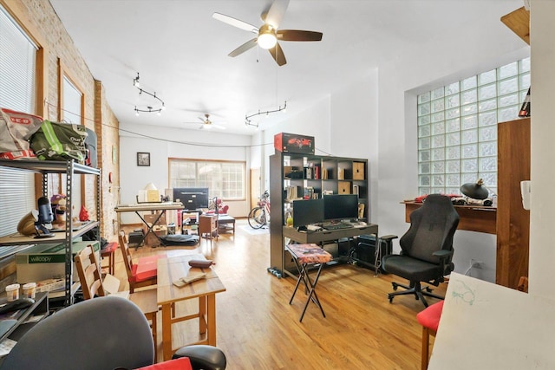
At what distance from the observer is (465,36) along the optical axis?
2.92 m

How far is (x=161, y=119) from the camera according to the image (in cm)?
704

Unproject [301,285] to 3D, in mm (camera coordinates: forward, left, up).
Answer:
(3137, -317, -1339)

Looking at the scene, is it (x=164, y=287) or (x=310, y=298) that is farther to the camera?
(x=310, y=298)

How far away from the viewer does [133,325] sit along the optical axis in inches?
37.4

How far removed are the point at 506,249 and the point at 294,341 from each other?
5.86 ft

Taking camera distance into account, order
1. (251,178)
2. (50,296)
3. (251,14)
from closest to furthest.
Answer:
1. (50,296)
2. (251,14)
3. (251,178)

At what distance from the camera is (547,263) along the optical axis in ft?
3.39

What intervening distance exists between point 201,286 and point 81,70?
13.3 ft

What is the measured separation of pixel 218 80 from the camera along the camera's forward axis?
4.45 meters

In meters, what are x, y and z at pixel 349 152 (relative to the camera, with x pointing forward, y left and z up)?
(4.67, -1.44, 0.64)

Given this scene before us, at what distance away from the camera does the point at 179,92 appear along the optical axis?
500cm

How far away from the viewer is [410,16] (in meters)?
2.77

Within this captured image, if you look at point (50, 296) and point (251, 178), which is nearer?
point (50, 296)

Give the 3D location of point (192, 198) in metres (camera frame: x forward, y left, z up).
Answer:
(6.18, 2.22, -0.36)

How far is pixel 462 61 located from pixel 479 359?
10.7ft

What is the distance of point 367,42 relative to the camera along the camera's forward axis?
330cm

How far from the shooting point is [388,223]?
12.8 ft

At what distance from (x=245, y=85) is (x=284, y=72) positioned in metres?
0.89

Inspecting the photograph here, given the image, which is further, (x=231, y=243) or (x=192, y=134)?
(x=192, y=134)

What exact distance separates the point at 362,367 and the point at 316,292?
123 centimetres

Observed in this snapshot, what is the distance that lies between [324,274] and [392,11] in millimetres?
3493

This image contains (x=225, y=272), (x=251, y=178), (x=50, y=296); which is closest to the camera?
(x=50, y=296)
